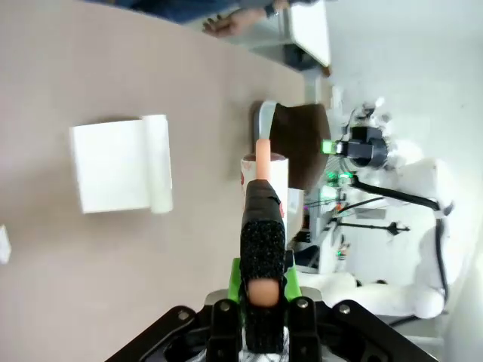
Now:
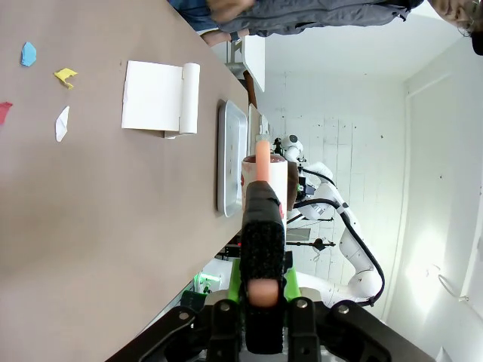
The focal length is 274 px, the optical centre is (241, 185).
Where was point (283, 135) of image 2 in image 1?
[360, 102]
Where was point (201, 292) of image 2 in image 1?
hidden
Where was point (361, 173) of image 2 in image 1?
[443, 147]
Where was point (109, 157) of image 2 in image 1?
[74, 249]
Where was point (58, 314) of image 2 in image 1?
out of view
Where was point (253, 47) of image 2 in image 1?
[308, 18]
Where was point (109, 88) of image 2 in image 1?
[51, 176]
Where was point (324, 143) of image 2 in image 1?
[404, 112]
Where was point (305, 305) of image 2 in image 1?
on the gripper
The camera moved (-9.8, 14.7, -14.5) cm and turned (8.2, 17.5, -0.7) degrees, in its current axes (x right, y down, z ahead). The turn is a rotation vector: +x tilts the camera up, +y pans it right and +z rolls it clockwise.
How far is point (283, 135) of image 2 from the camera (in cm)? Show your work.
Match in image 1: (360, 102)
Lens distortion: too large to triangulate
Depth by eye: about 365.7 cm
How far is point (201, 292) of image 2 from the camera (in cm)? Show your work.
Match in image 1: hidden, so can't triangulate
Depth by eye: about 98.6 cm
